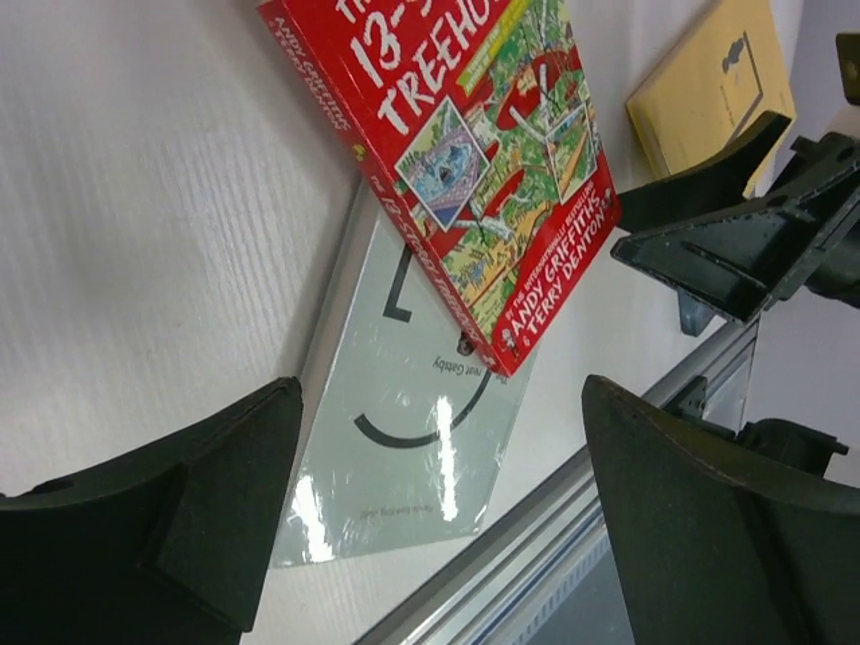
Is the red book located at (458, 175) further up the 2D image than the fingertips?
yes
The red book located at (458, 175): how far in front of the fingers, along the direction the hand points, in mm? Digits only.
106
